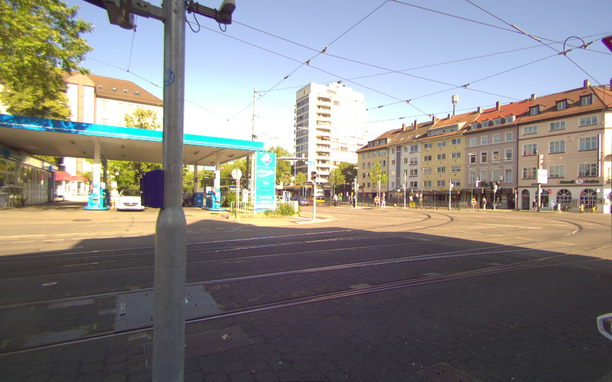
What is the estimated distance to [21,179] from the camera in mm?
25923

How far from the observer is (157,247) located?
7.63m

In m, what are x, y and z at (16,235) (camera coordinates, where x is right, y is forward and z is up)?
(-10.23, 10.98, -1.41)

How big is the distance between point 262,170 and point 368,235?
1103 centimetres

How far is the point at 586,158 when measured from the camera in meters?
46.5

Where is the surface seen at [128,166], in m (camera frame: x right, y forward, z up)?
(-28.11, 49.05, 4.09)

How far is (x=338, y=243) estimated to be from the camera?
8.64 meters

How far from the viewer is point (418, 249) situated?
7899mm

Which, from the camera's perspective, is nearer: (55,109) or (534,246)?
(534,246)

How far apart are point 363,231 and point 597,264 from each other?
646 cm

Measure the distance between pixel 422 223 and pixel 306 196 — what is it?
135 ft

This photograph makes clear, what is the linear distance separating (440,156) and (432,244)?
214 ft

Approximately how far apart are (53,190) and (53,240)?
36.9m

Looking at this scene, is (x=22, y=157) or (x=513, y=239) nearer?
(x=513, y=239)

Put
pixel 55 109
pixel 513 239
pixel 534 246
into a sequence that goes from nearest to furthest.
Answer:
pixel 534 246
pixel 513 239
pixel 55 109

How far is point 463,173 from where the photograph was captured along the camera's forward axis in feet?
208

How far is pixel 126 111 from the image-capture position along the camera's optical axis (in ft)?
183

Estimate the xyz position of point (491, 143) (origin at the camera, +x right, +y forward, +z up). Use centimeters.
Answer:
(3424, 5861, 889)

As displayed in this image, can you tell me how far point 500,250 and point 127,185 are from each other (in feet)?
173

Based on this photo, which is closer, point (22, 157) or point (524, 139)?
point (22, 157)

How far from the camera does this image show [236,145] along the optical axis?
76.1 feet

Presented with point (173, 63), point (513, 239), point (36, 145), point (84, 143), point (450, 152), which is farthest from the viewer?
point (450, 152)

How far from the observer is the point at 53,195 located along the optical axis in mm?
37564
